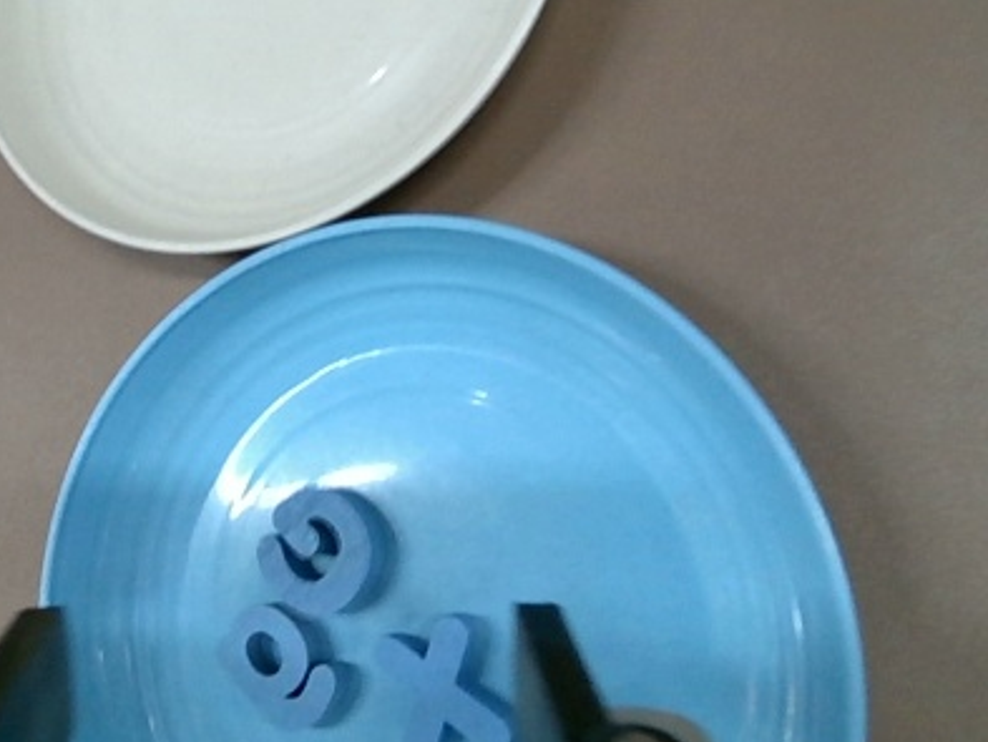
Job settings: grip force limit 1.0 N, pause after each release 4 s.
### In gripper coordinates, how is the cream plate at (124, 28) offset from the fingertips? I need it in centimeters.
left 6.1 cm; up 12.3 cm; forward 16.2 cm

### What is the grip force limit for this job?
1.0 N

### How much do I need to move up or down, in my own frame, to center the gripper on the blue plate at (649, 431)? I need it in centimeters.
up 2.0 cm

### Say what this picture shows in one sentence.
The picture shows a gripper above a blue plate with three blue character-shaped pieces, next to an off-white plate on a brownish surface.

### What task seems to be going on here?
A gripper seems to be picking up or placing character-shaped pieces on a plate.

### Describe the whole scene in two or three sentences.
A blue plate holding three blue character-shaped pieces sits on a brownish surface, with an empty off-white plate partly in view at the upper left. Dark gripper fingers reach in from the bottom of the view, over the blue plate.

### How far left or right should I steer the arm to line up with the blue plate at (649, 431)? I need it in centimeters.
right 7.8 cm

